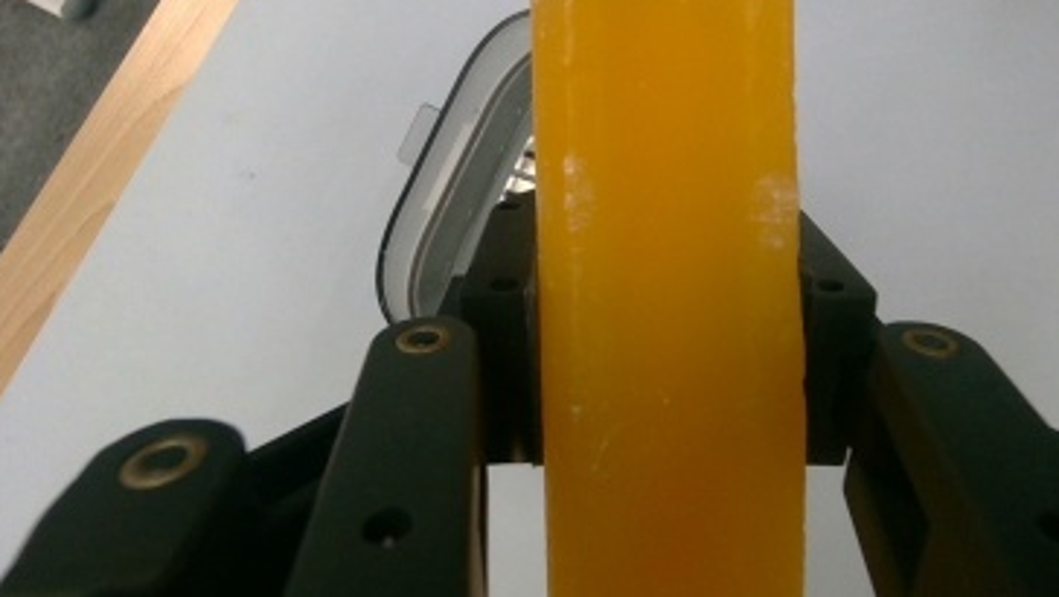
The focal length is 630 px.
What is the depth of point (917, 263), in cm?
23.0
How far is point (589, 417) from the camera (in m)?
0.080
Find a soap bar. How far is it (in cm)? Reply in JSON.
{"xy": [661, 42], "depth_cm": 8.0}
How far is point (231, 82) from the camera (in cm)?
28.7
